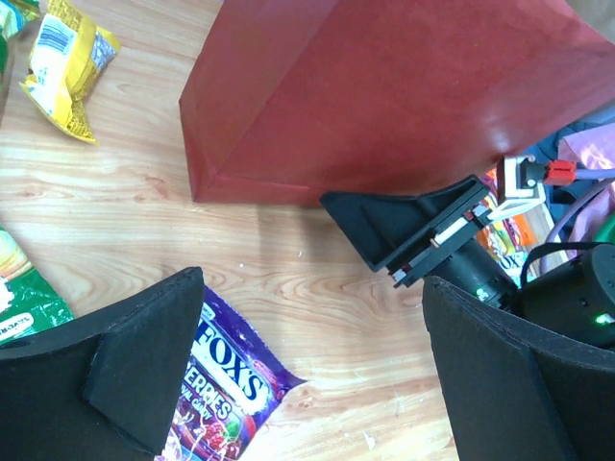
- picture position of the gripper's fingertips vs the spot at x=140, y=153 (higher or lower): lower
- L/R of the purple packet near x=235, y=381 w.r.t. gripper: left
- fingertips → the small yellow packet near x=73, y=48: 11 inches
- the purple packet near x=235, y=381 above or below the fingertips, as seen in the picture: below
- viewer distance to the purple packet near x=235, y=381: 11 inches
